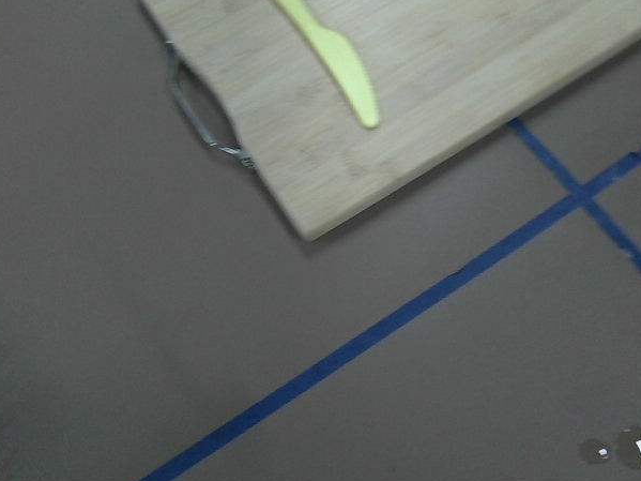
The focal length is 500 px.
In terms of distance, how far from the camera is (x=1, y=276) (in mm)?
327

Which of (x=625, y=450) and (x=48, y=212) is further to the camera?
(x=48, y=212)

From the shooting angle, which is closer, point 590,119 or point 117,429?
point 117,429

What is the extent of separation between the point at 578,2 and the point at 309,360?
29.7cm

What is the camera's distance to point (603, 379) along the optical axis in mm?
287

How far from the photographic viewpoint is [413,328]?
302 mm

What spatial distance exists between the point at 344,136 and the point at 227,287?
12.1cm

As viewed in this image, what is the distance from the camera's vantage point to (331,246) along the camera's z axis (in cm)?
31.9

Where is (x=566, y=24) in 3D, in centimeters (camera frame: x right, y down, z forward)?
(16.5, -14.5, 32.9)

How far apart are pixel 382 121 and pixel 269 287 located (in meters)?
0.128

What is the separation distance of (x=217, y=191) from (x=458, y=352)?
0.185 meters

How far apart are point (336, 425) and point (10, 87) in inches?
13.01

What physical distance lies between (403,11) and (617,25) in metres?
0.143

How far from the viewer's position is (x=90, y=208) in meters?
0.336

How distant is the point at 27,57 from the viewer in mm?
371

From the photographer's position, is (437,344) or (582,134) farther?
(582,134)

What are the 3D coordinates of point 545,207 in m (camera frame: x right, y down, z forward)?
(0.144, -0.021, 0.316)

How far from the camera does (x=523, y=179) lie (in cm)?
32.2

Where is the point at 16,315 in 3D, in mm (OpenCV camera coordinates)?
(-194, 48, 320)

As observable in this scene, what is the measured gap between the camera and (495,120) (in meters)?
0.317

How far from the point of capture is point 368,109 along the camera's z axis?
0.320 m
